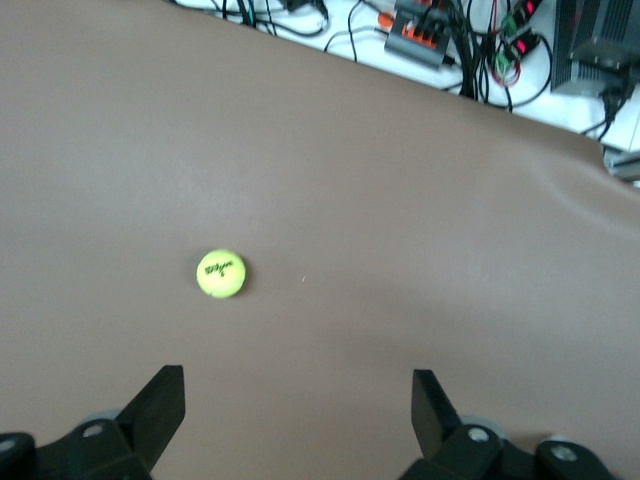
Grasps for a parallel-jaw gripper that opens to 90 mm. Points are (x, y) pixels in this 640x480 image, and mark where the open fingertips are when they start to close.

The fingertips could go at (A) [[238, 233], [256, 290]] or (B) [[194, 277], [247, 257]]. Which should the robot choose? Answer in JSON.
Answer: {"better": "B", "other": "slips"}

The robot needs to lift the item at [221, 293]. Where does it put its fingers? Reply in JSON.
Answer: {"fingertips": [[212, 245], [234, 300]]}

